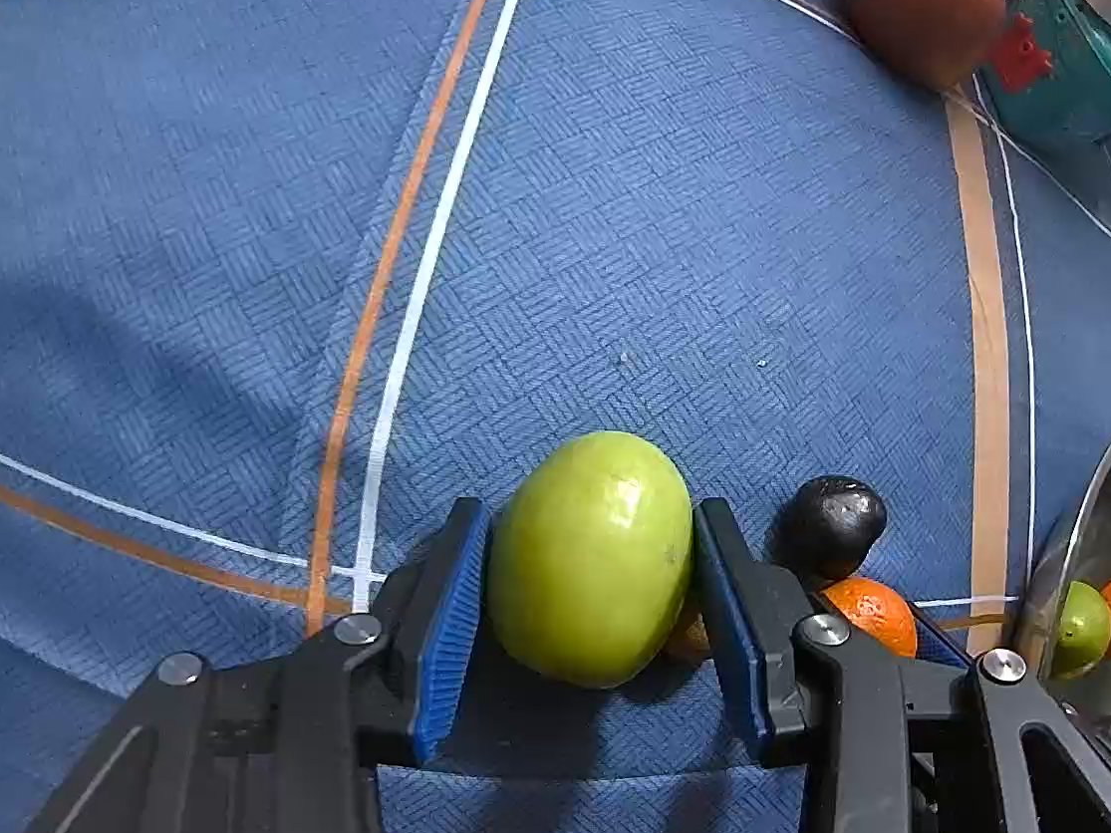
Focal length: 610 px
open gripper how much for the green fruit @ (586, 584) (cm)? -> 3.7cm
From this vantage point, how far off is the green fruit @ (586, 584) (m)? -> 0.099m
